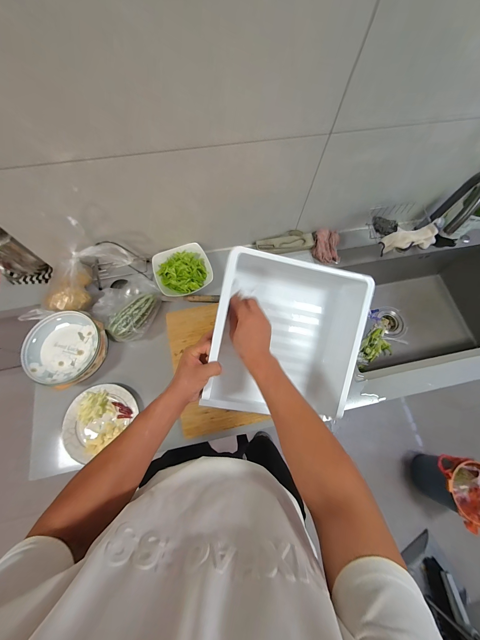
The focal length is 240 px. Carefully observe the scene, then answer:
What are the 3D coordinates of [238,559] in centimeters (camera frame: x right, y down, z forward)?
(-0.2, 26.9, 27.2)

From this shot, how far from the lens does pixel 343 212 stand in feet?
2.60

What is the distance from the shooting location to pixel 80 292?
708 mm

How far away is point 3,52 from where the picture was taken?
0.34 m

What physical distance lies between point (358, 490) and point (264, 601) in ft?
0.55

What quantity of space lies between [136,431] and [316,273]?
1.525 ft

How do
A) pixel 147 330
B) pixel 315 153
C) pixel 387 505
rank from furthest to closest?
pixel 387 505 → pixel 147 330 → pixel 315 153

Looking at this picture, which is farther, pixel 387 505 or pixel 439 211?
pixel 387 505

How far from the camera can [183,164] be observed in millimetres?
592

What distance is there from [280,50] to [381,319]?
934mm

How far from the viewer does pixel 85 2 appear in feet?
1.20

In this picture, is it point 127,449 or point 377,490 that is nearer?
point 127,449

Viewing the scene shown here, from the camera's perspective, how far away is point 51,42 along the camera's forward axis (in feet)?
1.19

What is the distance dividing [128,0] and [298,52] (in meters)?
0.29

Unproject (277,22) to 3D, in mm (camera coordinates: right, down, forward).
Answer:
(66, -520, 422)

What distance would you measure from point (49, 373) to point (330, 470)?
0.73m

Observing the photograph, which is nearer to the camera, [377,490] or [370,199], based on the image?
[370,199]

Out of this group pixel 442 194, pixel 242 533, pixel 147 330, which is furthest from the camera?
pixel 442 194

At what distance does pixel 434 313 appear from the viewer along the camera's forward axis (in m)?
1.07

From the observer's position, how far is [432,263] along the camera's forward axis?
42.90 inches

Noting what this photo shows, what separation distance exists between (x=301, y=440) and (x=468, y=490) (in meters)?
1.45

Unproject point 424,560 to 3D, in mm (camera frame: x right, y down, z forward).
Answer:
(912, 1188, 1196)

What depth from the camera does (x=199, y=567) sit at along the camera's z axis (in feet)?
0.82
